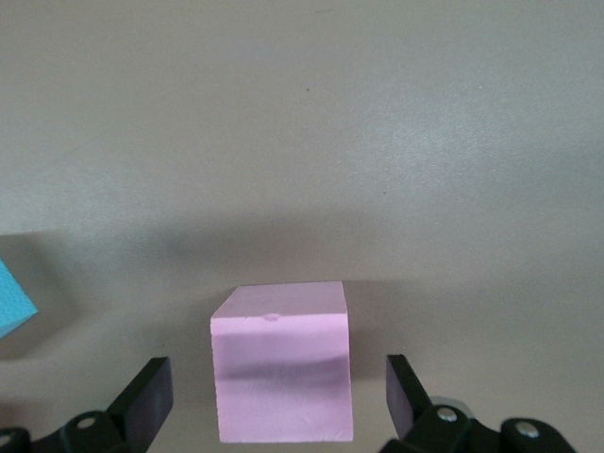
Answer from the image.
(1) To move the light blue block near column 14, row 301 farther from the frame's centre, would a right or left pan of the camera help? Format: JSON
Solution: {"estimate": "right"}
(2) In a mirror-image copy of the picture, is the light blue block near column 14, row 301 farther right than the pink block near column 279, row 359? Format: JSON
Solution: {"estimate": "yes"}
